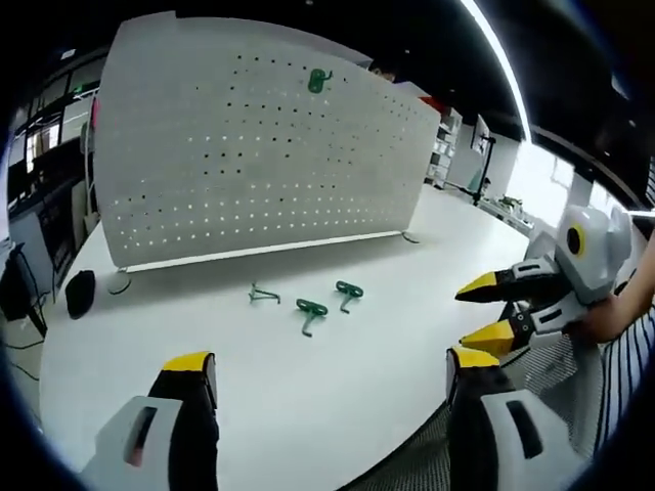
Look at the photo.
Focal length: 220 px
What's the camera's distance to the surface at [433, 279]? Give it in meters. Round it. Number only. 0.42
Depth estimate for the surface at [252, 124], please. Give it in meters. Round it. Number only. 0.26
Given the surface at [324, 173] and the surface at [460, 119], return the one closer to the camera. surface at [324, 173]
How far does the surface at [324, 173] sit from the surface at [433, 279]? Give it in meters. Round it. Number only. 0.31
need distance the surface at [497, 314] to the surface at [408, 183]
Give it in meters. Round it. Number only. 0.38
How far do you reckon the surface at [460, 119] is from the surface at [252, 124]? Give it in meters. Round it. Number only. 4.82
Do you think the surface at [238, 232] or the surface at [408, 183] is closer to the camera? surface at [238, 232]
